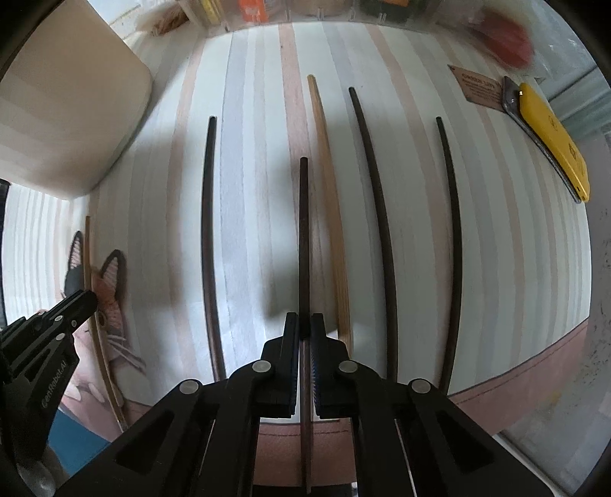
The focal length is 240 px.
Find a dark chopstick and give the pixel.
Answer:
(304,229)

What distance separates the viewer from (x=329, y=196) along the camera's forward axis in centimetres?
12.8

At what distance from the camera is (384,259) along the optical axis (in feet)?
0.414

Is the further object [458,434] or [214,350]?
[214,350]

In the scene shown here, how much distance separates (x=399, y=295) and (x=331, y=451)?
0.118 meters

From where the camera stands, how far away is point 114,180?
134 mm

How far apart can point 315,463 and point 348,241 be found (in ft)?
0.515

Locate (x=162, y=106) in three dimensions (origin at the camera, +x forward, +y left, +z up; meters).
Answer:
(0.134, 0.120, 0.129)

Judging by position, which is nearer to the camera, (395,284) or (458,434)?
(458,434)

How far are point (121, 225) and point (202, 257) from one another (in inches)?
3.19

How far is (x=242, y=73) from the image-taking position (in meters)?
0.131

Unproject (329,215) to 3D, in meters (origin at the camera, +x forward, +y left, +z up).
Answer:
(0.128, -0.012, 0.025)

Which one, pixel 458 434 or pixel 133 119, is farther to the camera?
pixel 133 119

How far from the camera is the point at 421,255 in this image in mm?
126

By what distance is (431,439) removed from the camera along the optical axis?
0.139 feet

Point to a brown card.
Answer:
(478, 88)

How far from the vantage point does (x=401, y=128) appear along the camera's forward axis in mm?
127

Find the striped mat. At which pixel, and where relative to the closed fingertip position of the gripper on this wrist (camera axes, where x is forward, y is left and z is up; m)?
(252, 214), offset (0.000, 0.032, 0.063)

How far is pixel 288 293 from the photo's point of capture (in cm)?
12.8

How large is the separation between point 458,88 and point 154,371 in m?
0.329
